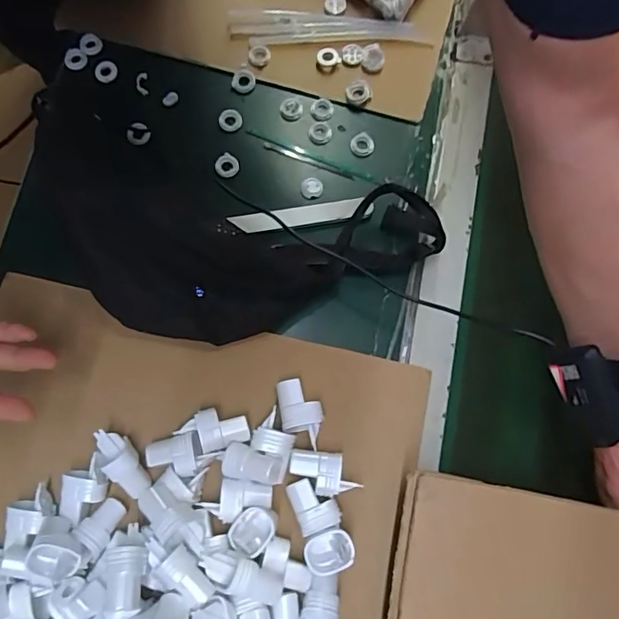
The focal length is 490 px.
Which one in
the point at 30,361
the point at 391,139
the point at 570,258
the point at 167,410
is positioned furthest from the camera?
the point at 391,139

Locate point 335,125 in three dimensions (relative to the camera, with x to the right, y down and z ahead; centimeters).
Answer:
(2.5, -18.7, 52.7)

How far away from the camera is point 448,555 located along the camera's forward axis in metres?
0.359

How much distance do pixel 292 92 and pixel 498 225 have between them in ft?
0.821

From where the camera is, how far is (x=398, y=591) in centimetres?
35.0

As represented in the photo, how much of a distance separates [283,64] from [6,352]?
402mm

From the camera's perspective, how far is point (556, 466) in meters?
0.437

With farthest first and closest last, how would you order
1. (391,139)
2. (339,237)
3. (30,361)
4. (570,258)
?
(391,139), (339,237), (570,258), (30,361)

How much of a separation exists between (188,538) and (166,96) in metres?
0.433

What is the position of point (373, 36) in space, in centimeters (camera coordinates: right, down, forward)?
(6.5, -28.7, 55.2)

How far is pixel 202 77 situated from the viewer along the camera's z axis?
530 millimetres

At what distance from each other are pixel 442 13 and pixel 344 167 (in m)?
0.211

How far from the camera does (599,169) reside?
326 millimetres

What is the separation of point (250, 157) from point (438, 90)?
0.695 feet

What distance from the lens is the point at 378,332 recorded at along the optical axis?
1.541 feet

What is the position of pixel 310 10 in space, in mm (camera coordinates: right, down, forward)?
(-1, -322, 563)

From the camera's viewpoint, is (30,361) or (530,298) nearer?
(30,361)

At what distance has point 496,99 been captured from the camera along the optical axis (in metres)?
0.545

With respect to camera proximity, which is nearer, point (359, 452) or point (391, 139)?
point (359, 452)

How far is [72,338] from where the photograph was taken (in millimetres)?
438

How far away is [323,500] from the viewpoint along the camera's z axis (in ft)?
1.306

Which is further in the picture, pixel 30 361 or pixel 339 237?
pixel 339 237

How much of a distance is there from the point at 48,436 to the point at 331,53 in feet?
1.543
